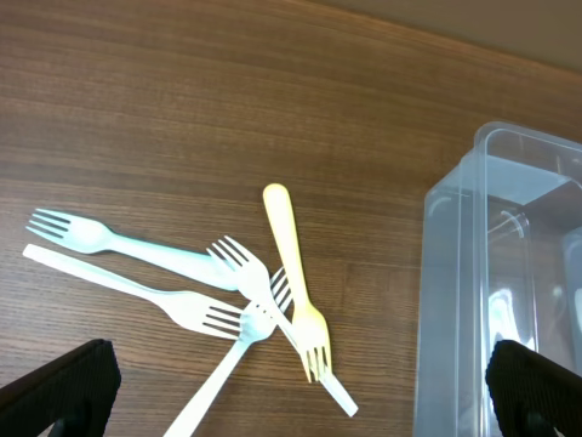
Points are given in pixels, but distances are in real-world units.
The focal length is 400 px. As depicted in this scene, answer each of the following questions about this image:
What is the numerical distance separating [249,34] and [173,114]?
120 mm

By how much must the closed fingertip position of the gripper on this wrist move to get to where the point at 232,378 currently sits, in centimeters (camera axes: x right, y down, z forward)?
(-4.5, 8.2, 19.1)

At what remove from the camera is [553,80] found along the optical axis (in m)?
0.453

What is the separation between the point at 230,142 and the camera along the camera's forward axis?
350 millimetres

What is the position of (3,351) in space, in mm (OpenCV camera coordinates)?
(-192, 89, 268)

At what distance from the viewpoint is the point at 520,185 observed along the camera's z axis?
13.36 inches

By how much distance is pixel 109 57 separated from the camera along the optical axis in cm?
35.8

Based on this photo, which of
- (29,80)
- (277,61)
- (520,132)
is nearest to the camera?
(520,132)

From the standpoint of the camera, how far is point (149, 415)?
0.270 metres

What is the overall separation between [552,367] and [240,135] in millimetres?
313

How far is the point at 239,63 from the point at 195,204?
15.1cm

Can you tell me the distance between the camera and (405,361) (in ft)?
1.026

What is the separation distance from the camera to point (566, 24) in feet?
1.348

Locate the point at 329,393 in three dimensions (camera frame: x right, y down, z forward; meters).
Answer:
(0.029, 0.132, 0.294)

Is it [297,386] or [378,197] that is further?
[378,197]

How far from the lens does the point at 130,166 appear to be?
326 mm

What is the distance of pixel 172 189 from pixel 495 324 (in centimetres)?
29.9

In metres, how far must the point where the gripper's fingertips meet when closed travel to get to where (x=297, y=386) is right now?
0.217

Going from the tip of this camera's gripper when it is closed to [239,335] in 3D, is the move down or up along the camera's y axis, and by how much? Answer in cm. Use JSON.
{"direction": "down", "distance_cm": 5.2}

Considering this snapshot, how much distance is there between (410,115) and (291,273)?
0.681 feet

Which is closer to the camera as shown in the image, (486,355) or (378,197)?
(486,355)

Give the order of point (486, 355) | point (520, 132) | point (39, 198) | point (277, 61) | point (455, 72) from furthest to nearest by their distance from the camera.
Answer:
point (455, 72)
point (277, 61)
point (39, 198)
point (520, 132)
point (486, 355)

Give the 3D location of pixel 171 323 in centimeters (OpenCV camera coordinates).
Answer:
(-8.7, 7.7, 29.2)

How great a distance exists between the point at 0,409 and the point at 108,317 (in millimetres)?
241

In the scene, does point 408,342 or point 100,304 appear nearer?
point 100,304

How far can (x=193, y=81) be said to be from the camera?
1.195 ft

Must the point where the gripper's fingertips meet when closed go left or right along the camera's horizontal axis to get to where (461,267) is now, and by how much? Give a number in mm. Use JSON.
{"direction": "right", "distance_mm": 116}
